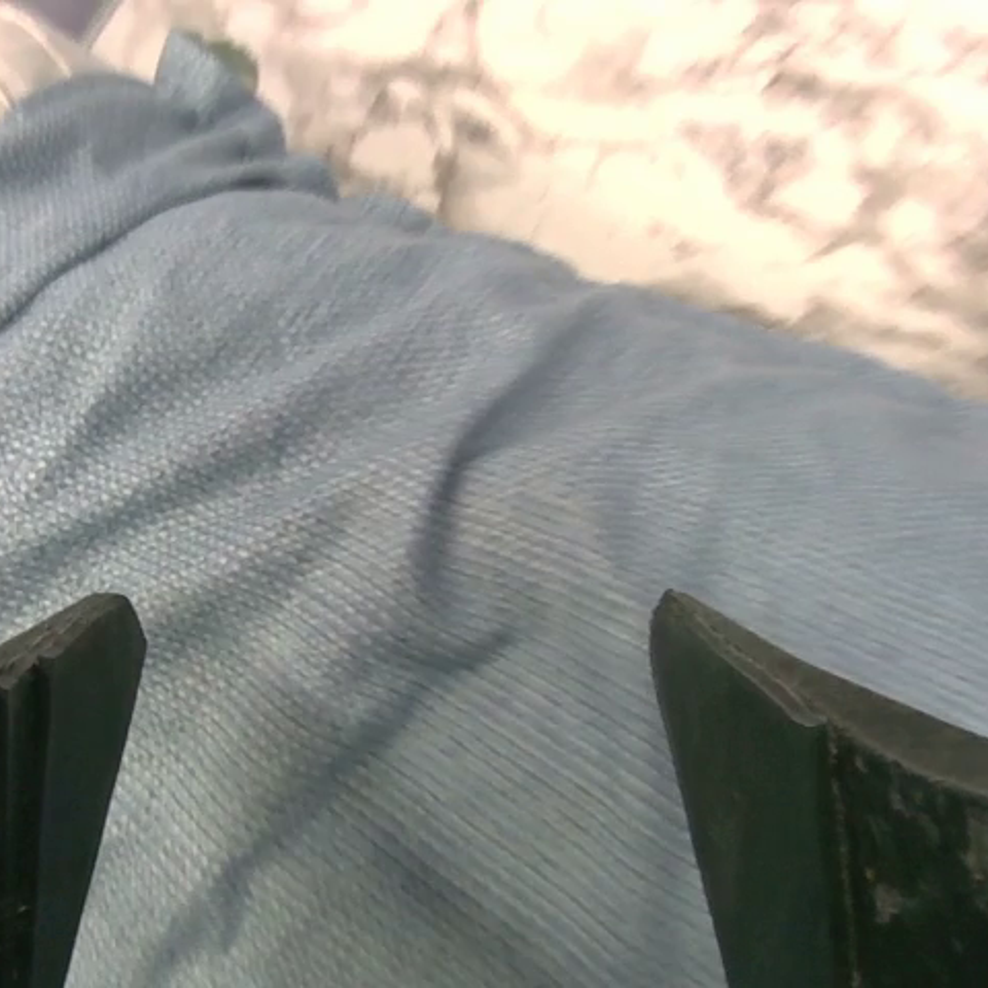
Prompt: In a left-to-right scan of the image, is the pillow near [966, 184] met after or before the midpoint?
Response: after

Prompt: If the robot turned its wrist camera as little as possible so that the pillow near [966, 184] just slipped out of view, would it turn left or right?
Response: left

